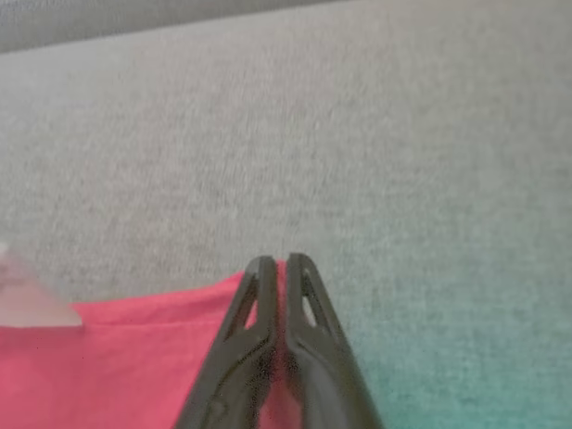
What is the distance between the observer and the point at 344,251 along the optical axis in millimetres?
142

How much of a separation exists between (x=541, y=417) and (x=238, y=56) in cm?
18.5

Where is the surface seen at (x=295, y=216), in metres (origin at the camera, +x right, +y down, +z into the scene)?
(0.003, 0.001, 0.154)

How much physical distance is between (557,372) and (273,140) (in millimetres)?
119

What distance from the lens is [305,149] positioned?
172 millimetres

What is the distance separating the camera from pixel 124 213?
166mm

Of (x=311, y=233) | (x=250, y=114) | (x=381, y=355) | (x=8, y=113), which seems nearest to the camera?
(x=381, y=355)

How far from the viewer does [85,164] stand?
0.188m

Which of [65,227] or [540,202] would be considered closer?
[540,202]

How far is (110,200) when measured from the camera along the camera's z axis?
17.2 cm

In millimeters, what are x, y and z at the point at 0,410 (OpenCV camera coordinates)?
(-78, 54, 119)

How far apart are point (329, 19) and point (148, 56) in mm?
92

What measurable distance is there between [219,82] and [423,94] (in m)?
0.089

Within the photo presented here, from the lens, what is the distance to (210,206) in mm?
162

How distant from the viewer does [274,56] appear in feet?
0.699

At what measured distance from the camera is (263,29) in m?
0.231

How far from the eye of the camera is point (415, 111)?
174 millimetres

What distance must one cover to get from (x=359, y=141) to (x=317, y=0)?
0.794ft

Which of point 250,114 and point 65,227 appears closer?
point 65,227

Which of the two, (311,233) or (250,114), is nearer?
(311,233)

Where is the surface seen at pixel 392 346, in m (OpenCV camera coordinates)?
(0.028, 0.036, 0.121)

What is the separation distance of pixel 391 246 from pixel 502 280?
1.25 inches

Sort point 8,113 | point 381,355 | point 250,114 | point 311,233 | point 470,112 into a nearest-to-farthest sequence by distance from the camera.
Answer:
point 381,355 → point 311,233 → point 470,112 → point 250,114 → point 8,113
